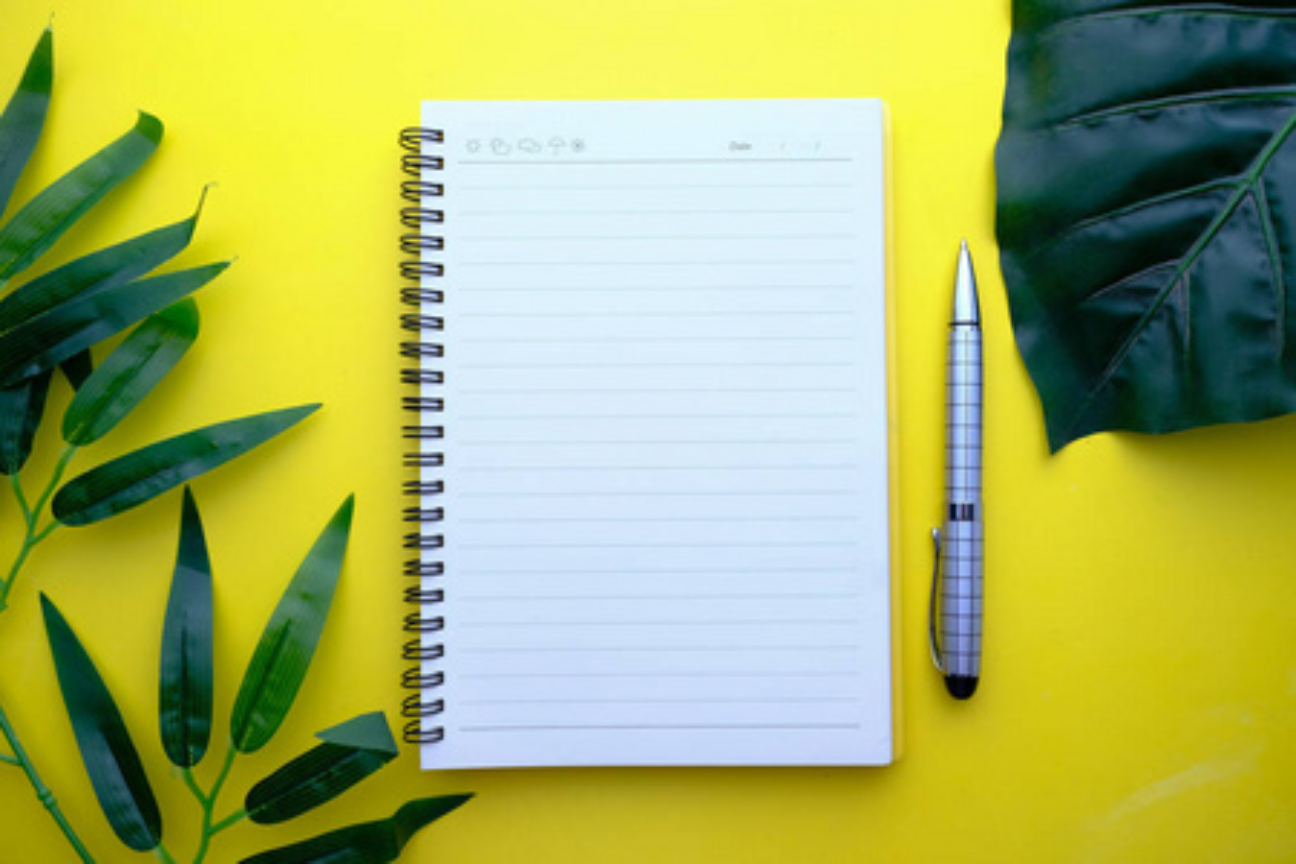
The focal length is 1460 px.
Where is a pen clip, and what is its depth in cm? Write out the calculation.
Pixel: (931, 606)
Opposite edges: (934, 528), (940, 672)
Span in the image = √((940 − 934)² + (672 − 528)²) = 144 px
Actual span ≈ 4.4 cm
Distance = focal length × actual span ÷ span in the image = 1460 × 4.4 ÷ 144 = 44.6 cm
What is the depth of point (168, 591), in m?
0.456
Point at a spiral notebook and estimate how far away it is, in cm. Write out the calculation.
Pixel: (652, 436)
Opposite edges: (640, 102), (658, 764)
Span in the image = √((658 − 640)² + (764 − 102)²) = 662 px
Actual span ≈ 20.3 cm
Distance = focal length × actual span ÷ span in the image = 1460 × 20.3 ÷ 662 = 44.8 cm
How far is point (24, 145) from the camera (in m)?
0.451
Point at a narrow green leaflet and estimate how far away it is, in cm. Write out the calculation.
Pixel: (188, 646)
Opposite edges: (182, 767), (188, 488)
Span in the image = √((188 − 182)² + (767 − 488)²) = 279 px
Actual span ≈ 8.4 cm
Distance = focal length × actual span ÷ span in the image = 1460 × 8.4 ÷ 279 = 44.0 cm
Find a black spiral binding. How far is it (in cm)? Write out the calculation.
Pixel: (424, 433)
Opposite edges: (419, 128), (424, 738)
Span in the image = √((424 − 419)² + (738 − 128)²) = 610 px
Actual span ≈ 18.7 cm
Distance = focal length × actual span ÷ span in the image = 1460 × 18.7 ÷ 610 = 44.8 cm
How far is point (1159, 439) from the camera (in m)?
0.453
